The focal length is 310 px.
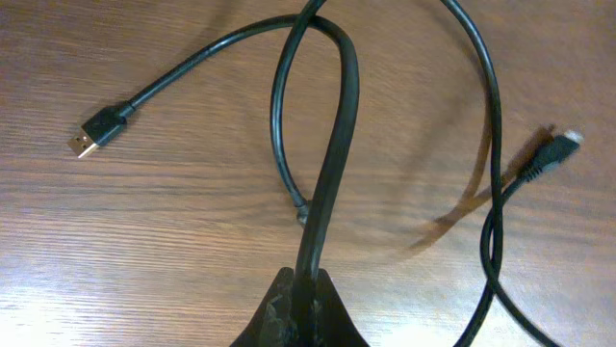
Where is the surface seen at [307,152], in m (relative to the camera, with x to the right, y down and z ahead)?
(-0.001, -0.013, 0.199)

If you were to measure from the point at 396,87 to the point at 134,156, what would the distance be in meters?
0.17

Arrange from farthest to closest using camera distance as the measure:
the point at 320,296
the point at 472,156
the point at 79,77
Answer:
the point at 472,156 > the point at 79,77 > the point at 320,296

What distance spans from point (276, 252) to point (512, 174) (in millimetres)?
171

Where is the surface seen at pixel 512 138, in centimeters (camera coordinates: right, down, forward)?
(14.1, -2.5, 21.4)

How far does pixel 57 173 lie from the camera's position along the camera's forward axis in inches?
7.21

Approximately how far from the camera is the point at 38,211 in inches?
7.21

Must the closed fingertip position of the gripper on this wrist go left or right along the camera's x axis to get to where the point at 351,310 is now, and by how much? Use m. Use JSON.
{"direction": "right", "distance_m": 0.030}

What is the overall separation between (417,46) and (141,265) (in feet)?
0.73

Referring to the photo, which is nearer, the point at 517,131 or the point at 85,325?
the point at 85,325

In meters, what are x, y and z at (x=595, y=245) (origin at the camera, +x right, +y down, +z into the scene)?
(0.210, 0.052, 0.227)

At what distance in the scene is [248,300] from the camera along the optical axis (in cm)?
20.0

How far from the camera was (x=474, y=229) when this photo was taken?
21.5 cm

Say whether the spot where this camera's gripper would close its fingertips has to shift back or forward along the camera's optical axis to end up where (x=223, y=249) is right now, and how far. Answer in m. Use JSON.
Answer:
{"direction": "forward", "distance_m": 0.101}

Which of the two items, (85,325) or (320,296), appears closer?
(320,296)

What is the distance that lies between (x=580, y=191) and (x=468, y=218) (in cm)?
8.8

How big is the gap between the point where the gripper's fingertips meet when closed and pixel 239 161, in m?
0.12

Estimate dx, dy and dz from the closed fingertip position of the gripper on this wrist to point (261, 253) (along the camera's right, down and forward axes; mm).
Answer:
(-29, 17, 104)

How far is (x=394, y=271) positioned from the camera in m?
0.21

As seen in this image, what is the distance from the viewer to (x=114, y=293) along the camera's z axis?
0.19m

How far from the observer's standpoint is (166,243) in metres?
0.19

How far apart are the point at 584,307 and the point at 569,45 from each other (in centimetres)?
19.0

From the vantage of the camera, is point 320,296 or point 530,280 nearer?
point 320,296

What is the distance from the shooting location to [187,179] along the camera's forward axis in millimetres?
192

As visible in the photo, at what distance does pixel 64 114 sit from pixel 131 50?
5.4 cm

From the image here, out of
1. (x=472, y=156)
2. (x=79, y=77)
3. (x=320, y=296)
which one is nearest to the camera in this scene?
(x=320, y=296)

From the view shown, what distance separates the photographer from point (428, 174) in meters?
0.21
